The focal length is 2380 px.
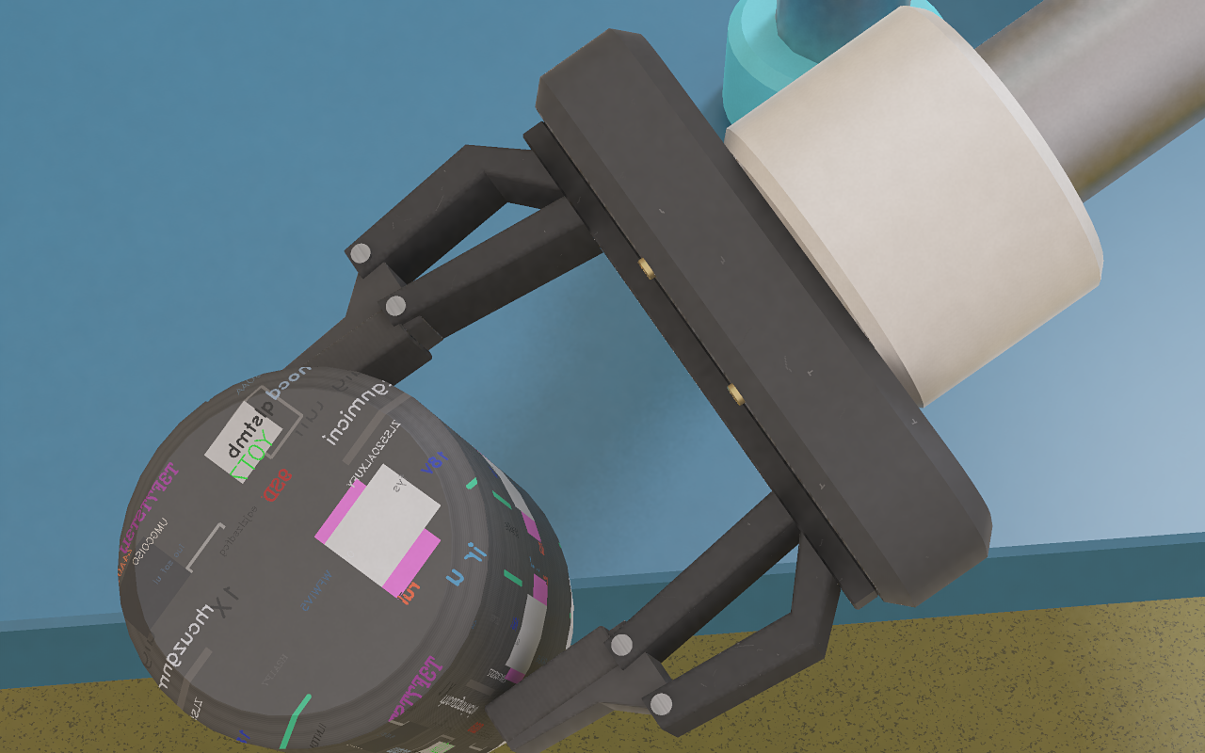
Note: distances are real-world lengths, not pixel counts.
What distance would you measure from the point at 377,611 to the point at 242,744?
3.450 ft

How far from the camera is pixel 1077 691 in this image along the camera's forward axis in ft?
5.02

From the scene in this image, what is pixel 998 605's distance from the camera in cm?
67.3

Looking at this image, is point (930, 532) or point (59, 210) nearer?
point (930, 532)

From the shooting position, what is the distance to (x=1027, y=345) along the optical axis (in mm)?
710

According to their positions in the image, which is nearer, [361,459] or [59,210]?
[361,459]

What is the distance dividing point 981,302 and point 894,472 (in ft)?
0.13

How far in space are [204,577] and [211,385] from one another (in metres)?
0.22

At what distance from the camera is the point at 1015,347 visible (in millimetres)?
709

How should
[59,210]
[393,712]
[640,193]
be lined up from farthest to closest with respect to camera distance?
[59,210], [640,193], [393,712]

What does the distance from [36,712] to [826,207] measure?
1.12 meters

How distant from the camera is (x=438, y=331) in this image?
0.54 m

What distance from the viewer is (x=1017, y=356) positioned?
707 millimetres

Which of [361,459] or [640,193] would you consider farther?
[640,193]

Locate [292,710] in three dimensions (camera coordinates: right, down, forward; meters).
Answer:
(-0.060, 0.065, 0.464)

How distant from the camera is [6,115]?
2.523 feet

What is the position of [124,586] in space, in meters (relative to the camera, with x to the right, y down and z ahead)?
(-0.096, 0.042, 0.481)

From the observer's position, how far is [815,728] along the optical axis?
150.5 centimetres

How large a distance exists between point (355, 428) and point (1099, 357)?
30.5 centimetres

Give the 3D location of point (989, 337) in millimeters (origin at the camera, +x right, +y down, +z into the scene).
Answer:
(82, -8, 501)

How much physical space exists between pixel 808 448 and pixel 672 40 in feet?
1.13

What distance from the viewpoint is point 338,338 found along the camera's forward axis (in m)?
0.53

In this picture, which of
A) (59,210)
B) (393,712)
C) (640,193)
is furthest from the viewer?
(59,210)
